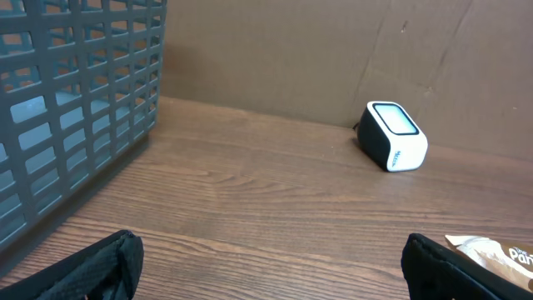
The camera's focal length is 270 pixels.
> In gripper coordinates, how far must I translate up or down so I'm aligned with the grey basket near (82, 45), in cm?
Go 5.3 cm up.
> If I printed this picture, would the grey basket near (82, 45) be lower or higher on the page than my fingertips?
The grey basket near (82, 45) is higher in the picture.
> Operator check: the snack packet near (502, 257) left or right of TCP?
I'm going with right.
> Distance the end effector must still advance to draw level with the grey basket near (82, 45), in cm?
Approximately 16.5 cm.
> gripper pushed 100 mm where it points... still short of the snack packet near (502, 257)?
yes
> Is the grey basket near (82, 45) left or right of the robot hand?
Left, as far as I can tell.
